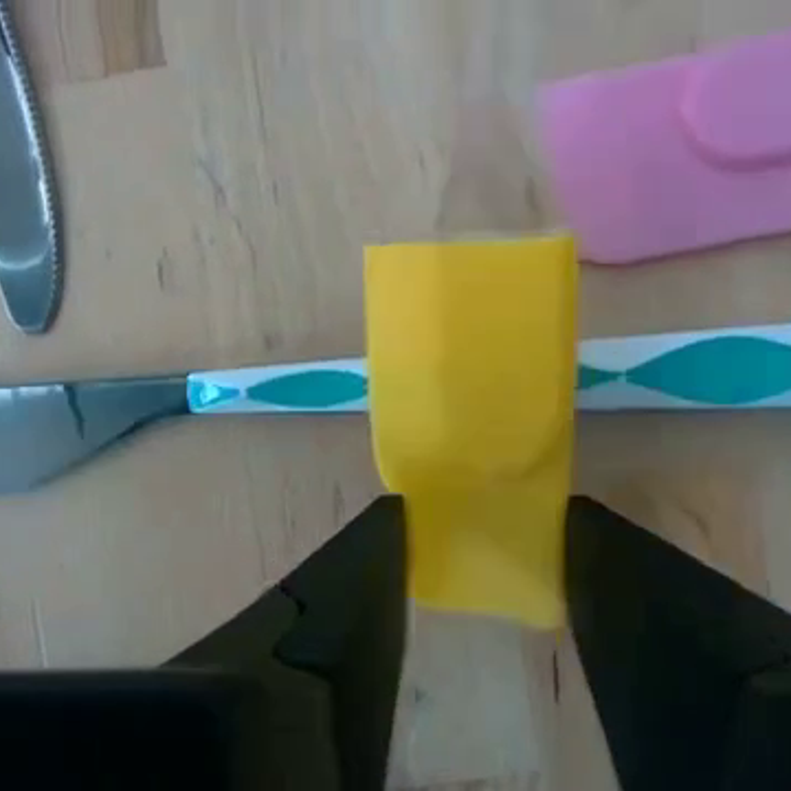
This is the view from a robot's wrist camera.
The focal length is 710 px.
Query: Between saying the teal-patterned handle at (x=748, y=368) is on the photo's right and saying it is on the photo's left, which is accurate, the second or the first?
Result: The first.
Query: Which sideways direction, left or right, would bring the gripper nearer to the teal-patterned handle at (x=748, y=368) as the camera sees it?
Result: Right.
